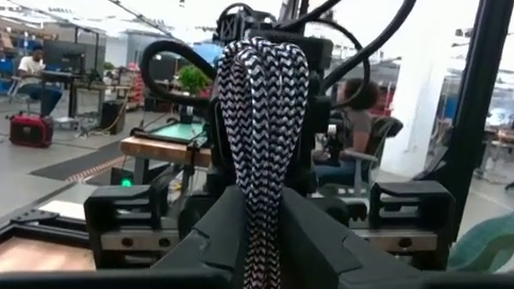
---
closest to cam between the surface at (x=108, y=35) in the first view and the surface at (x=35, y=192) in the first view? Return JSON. {"value": "surface at (x=35, y=192) in the first view"}
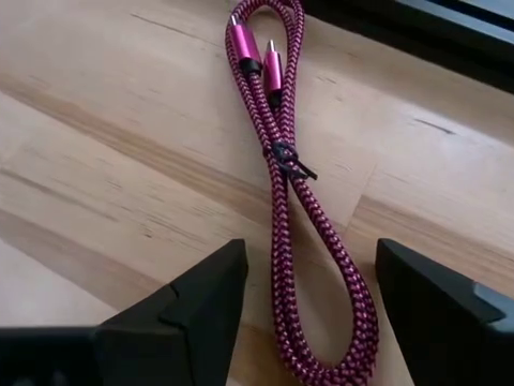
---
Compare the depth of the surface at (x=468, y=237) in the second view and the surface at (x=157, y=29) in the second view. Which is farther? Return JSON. {"value": "surface at (x=157, y=29) in the second view"}
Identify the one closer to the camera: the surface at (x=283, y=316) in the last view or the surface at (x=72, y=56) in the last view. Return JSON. {"value": "surface at (x=283, y=316) in the last view"}
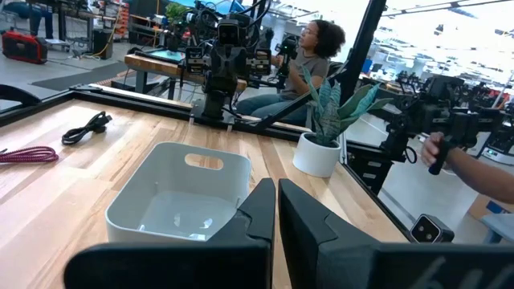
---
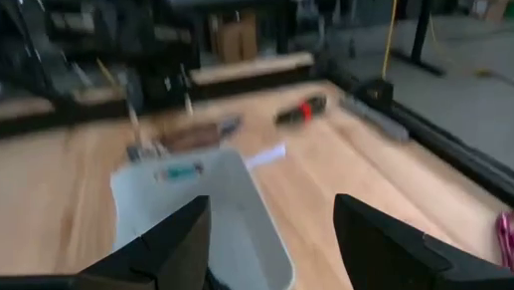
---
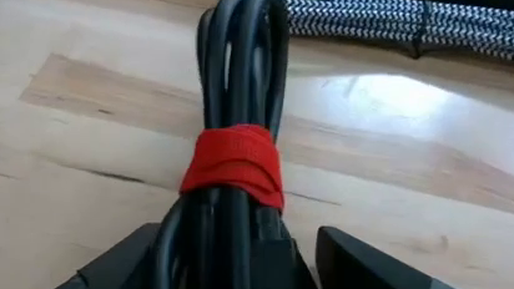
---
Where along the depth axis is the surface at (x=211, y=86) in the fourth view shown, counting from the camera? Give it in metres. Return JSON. {"value_m": 0.70}
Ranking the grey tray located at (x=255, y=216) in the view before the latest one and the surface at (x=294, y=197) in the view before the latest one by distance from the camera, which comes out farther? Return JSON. {"value": "surface at (x=294, y=197) in the view before the latest one"}
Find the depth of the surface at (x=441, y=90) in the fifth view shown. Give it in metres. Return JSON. {"value_m": 0.16}
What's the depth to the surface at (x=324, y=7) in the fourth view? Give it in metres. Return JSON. {"value_m": 3.27}
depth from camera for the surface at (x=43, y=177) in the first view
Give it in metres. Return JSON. {"value_m": 3.16}
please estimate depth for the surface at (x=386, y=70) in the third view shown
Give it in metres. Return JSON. {"value_m": 4.20}
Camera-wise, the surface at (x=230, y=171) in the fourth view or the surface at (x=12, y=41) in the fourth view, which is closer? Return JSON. {"value": "surface at (x=230, y=171) in the fourth view"}
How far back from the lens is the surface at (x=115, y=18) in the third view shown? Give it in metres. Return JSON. {"value_m": 4.31}
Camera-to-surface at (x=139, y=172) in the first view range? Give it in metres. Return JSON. {"value_m": 1.61}
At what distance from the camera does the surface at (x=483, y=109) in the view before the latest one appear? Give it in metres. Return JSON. {"value_m": 2.39}
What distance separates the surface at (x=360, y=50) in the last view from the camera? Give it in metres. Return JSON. {"value_m": 0.16}
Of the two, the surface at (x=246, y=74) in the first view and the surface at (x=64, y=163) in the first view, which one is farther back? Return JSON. {"value": "surface at (x=64, y=163) in the first view"}
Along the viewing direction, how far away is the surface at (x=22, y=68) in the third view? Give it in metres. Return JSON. {"value_m": 3.25}
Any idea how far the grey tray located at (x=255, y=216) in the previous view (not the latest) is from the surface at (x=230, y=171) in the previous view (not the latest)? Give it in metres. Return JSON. {"value_m": 0.07}
